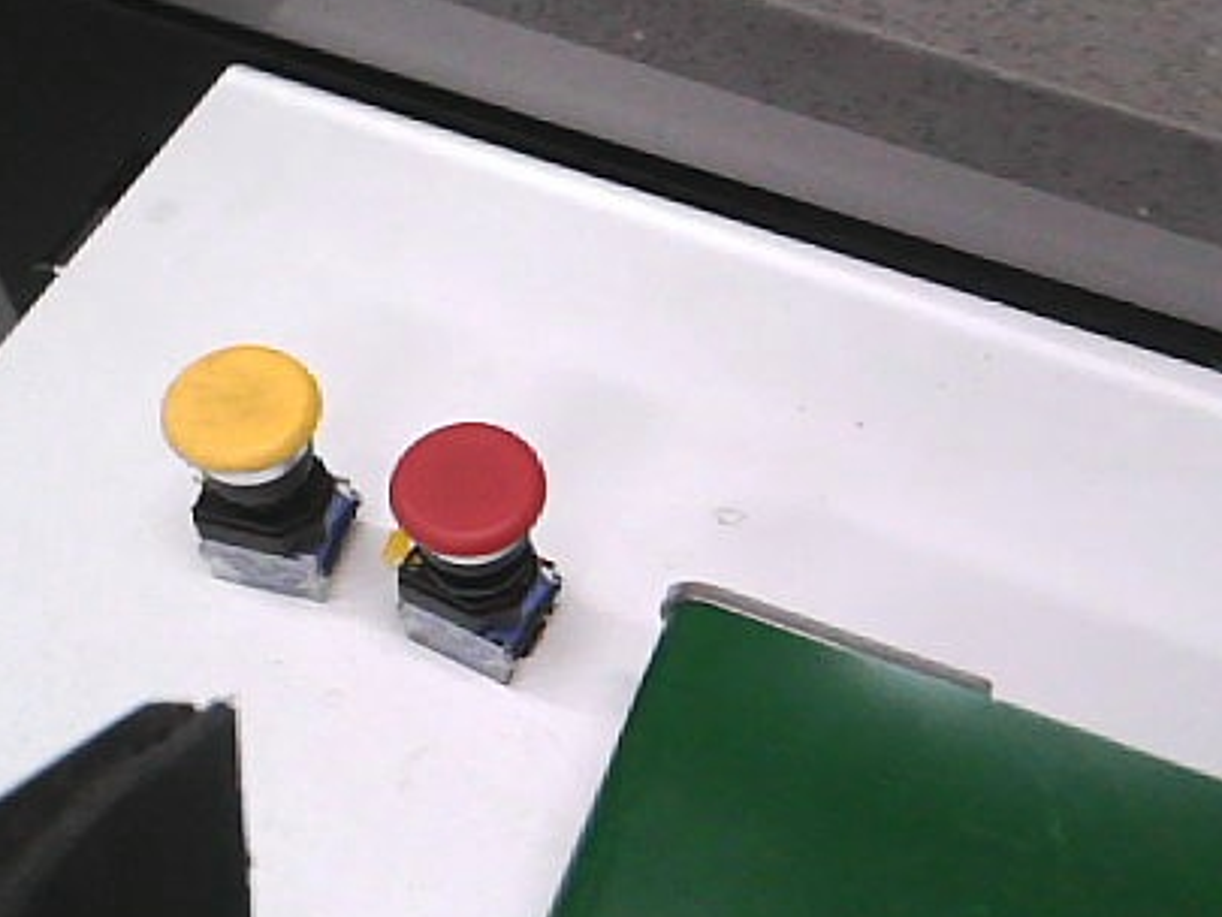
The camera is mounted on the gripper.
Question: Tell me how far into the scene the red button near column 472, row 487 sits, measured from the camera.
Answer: Roughly 14.2in.

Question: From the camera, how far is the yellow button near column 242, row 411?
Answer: Roughly 14.4in.

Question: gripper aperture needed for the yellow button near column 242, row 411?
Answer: Roughly 1.5in.

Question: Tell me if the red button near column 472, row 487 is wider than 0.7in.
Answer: Yes.

